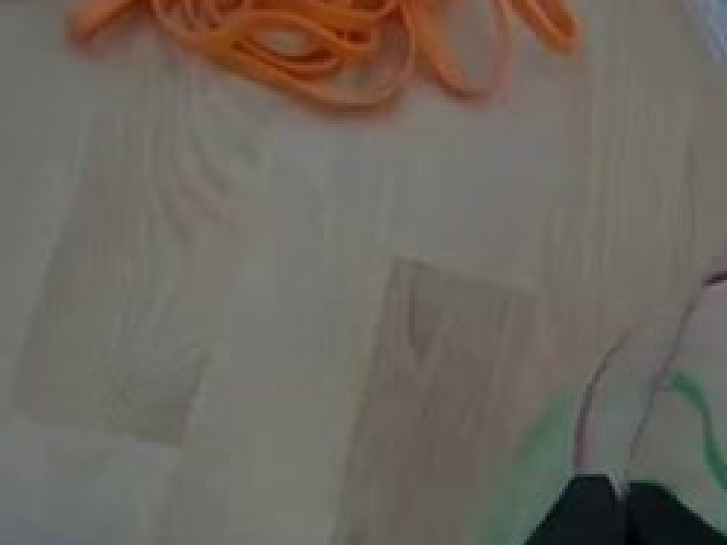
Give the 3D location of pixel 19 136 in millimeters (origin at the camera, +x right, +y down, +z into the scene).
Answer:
(-88, -34, 272)

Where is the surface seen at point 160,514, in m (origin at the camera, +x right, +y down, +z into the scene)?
(-0.050, 0.061, 0.246)

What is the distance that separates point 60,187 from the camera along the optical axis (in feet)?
0.884

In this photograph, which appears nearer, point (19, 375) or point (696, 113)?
point (19, 375)

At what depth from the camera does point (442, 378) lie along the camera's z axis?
0.884 feet

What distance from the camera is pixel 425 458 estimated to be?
262 millimetres

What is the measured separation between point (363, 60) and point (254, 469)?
0.124 m

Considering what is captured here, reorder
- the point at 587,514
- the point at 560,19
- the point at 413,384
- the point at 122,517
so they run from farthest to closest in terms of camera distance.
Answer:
the point at 560,19 → the point at 413,384 → the point at 122,517 → the point at 587,514

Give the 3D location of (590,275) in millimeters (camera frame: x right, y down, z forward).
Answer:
(69, 1, 287)

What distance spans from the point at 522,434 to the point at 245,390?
0.254 ft

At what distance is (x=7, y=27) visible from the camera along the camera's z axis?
0.921 ft

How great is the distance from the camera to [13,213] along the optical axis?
0.870ft

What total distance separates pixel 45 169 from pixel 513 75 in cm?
13.8

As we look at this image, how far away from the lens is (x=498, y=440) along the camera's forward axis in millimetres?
267

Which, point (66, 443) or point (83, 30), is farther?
point (83, 30)

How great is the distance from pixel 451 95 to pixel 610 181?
0.056 meters

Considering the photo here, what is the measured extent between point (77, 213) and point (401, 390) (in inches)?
3.80

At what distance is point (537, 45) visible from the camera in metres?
0.310

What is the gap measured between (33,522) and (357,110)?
0.142m

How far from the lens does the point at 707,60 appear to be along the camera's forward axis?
0.320 meters

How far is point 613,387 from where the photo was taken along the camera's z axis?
27.7 centimetres

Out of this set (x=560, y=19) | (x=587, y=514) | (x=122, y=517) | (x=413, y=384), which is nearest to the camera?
(x=587, y=514)

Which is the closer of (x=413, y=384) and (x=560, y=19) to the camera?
(x=413, y=384)
